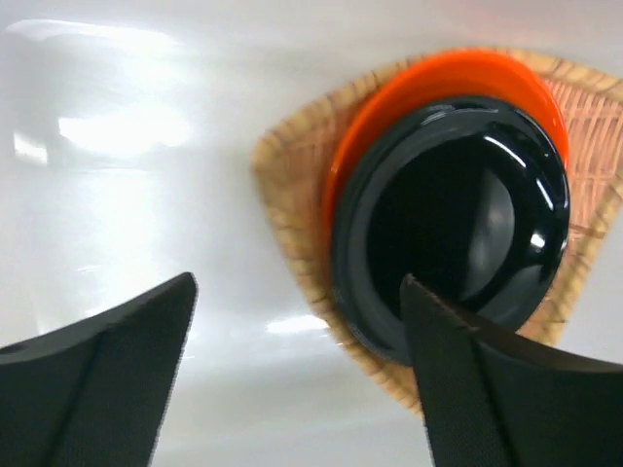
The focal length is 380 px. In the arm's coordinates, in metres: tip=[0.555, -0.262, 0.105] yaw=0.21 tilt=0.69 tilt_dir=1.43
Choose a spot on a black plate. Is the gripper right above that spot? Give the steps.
Black plate: pixel (455, 199)
Where the gripper would land: (264, 235)
Offset right in the picture ≈ 0.103 m
Offset up in the picture ≈ 0.022 m
Picture right, in the arm's axes = (cos(yaw), sin(yaw)) = (cos(0.21), sin(0.21)) = (0.978, 0.208)
Picture up, in the arm's axes = (-sin(yaw), cos(yaw)) = (-0.208, 0.978)
Move = offset right × picture right + offset up × picture up = 0.103 × (0.978, 0.208) + 0.022 × (-0.208, 0.978) = (0.096, 0.043) m
Target = tip + move = (0.555, -0.262) + (0.096, 0.043) = (0.651, -0.219) m
Distance to move = √(0.096² + 0.043²) = 0.105 m
Lined up (within 0.02 m)? 0.105 ≥ 0.02, so no
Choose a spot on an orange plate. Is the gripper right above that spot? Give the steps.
Orange plate: pixel (488, 73)
Where the gripper would land: (264, 235)
Offset right in the picture ≈ 0.113 m
Offset up in the picture ≈ 0.088 m
Picture right, in the arm's axes = (cos(yaw), sin(yaw)) = (cos(0.21), sin(0.21)) = (0.978, 0.208)
Picture up, in the arm's axes = (-sin(yaw), cos(yaw)) = (-0.208, 0.978)
Move = offset right × picture right + offset up × picture up = 0.113 × (0.978, 0.208) + 0.088 × (-0.208, 0.978) = (0.092, 0.110) m
Target = tip + move = (0.555, -0.262) + (0.092, 0.110) = (0.647, -0.152) m
Distance to move = √(0.092² + 0.110²) = 0.143 m
Lined up (within 0.02 m)? 0.143 ≥ 0.02, so no
